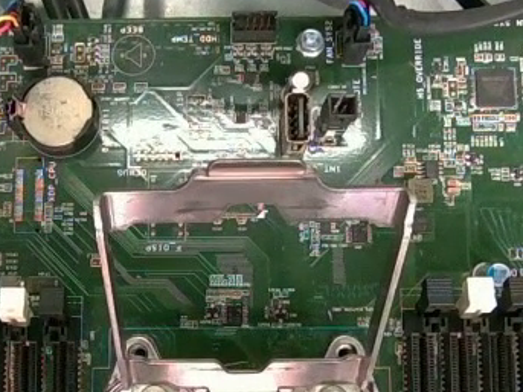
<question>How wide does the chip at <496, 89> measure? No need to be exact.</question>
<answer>About 0.01 metres, judging by the image.</answer>
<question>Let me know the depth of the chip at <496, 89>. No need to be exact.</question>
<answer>0.17 metres, roughly.</answer>
